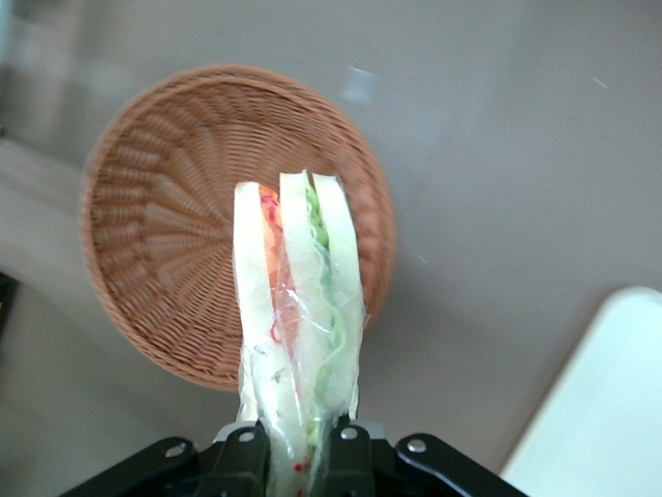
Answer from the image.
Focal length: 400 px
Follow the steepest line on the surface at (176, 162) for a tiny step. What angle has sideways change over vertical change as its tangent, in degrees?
75°
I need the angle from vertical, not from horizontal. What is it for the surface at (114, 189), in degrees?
32°
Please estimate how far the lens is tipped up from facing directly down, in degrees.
11°
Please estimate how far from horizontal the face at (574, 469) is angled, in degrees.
1°
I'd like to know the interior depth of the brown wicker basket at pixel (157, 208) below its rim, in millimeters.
52 millimeters
